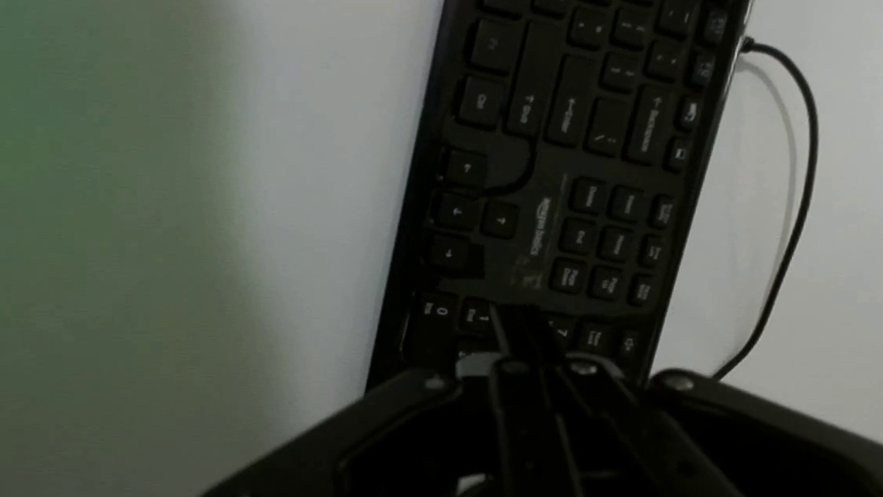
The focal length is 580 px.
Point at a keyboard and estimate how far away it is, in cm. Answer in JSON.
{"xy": [579, 85], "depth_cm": 25.6}
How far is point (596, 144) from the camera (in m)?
0.261
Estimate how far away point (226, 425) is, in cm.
27.7
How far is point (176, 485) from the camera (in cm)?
27.8
